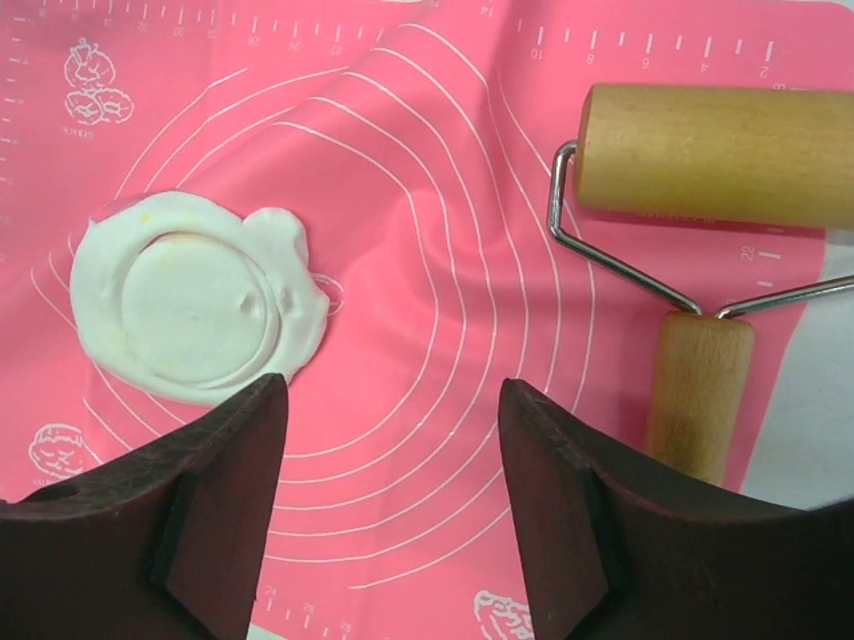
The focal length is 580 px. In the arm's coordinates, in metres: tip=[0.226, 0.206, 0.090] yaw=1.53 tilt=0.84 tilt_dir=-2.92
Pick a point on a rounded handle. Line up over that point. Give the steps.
Rounded handle: at (703, 359)
Going straight down, the gripper lands at: (453, 350)
Gap right in the picture ~ 0.086 m
Gap up in the picture ~ 0.004 m
Picture right, in the arm's axes = (cos(yaw), sin(yaw)) = (cos(1.53), sin(1.53)) = (0.041, 0.999)
Picture up, in the arm's axes = (-sin(yaw), cos(yaw)) = (-0.999, 0.041)
Move = gap right * picture right + gap up * picture up = 0.086 * (0.041, 0.999) + 0.004 * (-0.999, 0.041) = (0.000, 0.086) m
Target = tip + move = (0.226, 0.206) + (0.000, 0.086) = (0.226, 0.292) m
Distance to move = sqrt(0.000**2 + 0.086**2) = 0.086 m
Lined up before moving (within 0.02 m)? 0.086 >= 0.02, so no
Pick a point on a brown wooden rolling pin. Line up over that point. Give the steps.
Brown wooden rolling pin: at (801, 159)
Going straight down, the gripper lands at: (453, 350)
Gap right in the picture ~ 0.107 m
Gap up in the picture ~ 0.062 m
Picture right, in the arm's axes = (cos(yaw), sin(yaw)) = (cos(1.53), sin(1.53)) = (0.041, 0.999)
Picture up, in the arm's axes = (-sin(yaw), cos(yaw)) = (-0.999, 0.041)
Move = gap right * picture right + gap up * picture up = 0.107 * (0.041, 0.999) + 0.062 * (-0.999, 0.041) = (-0.058, 0.109) m
Target = tip + move = (0.226, 0.206) + (-0.058, 0.109) = (0.168, 0.315) m
Distance to move = sqrt((-0.058)**2 + 0.109**2) = 0.123 m
Lined up before moving (within 0.02 m)? 0.123 >= 0.02, so no
